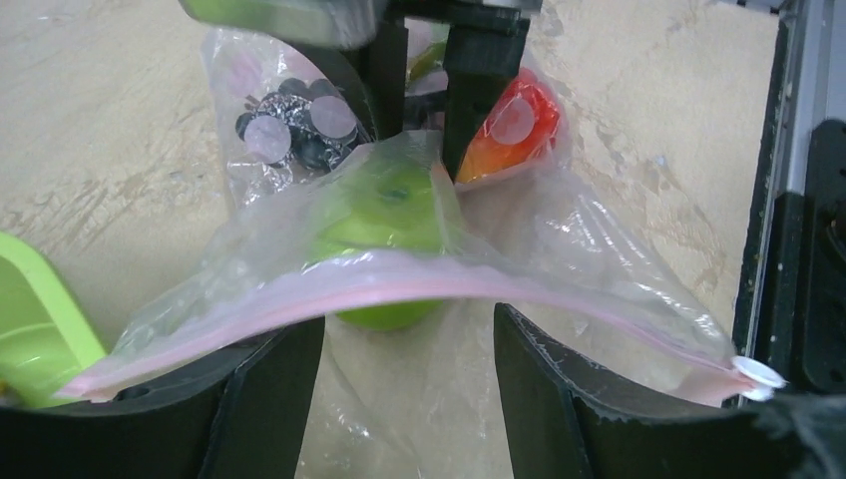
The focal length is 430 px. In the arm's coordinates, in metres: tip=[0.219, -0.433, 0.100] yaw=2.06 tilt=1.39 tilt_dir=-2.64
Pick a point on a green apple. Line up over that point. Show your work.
Green apple: pixel (380, 207)
Going straight down, the gripper lands at: (417, 376)
Error right in the picture ~ -0.014 m
Error up in the picture ~ 0.050 m
Picture right, in the arm's axes = (cos(yaw), sin(yaw)) = (cos(2.06), sin(2.06)) = (-0.470, 0.883)
Picture up, in the arm's axes = (-sin(yaw), cos(yaw)) = (-0.883, -0.470)
Move = error right * picture right + error up * picture up = -0.014 * (-0.470, 0.883) + 0.050 * (-0.883, -0.470) = (-0.038, -0.036) m
Goal = tip + move = (0.219, -0.433) + (-0.038, -0.036) = (0.181, -0.469) m
Distance to move = sqrt((-0.038)**2 + (-0.036)**2) = 0.052 m
Lined up already (within 0.02 m)? 0.052 >= 0.02, so no
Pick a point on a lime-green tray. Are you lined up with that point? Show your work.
Lime-green tray: pixel (51, 346)
Going straight down, the gripper lands at: (417, 376)
Error right in the picture ~ -0.190 m
Error up in the picture ~ 0.012 m
Picture right, in the arm's axes = (cos(yaw), sin(yaw)) = (cos(2.06), sin(2.06)) = (-0.470, 0.883)
Picture up, in the arm's axes = (-sin(yaw), cos(yaw)) = (-0.883, -0.470)
Move = error right * picture right + error up * picture up = -0.190 * (-0.470, 0.883) + 0.012 * (-0.883, -0.470) = (0.079, -0.173) m
Goal = tip + move = (0.219, -0.433) + (0.079, -0.173) = (0.298, -0.606) m
Distance to move = sqrt(0.079**2 + (-0.173)**2) = 0.190 m
Lined up (within 0.02 m)? 0.190 >= 0.02, so no
